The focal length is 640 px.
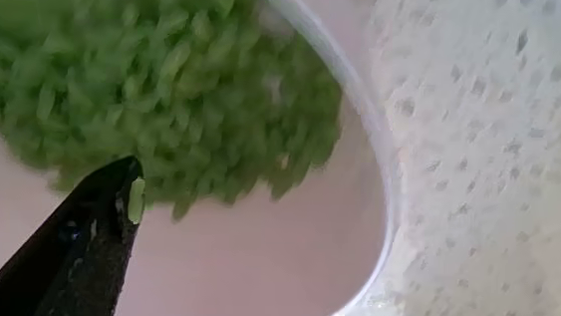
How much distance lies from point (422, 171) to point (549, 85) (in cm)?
3.7

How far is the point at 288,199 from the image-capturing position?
6.33 inches

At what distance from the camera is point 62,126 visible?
0.527ft

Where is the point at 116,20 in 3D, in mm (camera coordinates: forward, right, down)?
(145, -35, -29)

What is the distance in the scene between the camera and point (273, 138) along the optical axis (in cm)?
15.6

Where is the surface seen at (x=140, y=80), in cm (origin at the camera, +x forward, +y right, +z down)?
(14.9, -3.1, -1.7)

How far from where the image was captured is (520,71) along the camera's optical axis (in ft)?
0.446

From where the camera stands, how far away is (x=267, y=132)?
155 mm

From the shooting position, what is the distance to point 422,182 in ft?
0.530

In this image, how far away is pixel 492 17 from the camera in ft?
0.421

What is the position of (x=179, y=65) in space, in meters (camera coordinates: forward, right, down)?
(0.144, -0.022, -0.020)

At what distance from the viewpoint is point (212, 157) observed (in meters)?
0.161

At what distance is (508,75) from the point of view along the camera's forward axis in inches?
5.41

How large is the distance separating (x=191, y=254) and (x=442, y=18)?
87mm

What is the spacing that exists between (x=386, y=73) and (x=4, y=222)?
0.104 meters
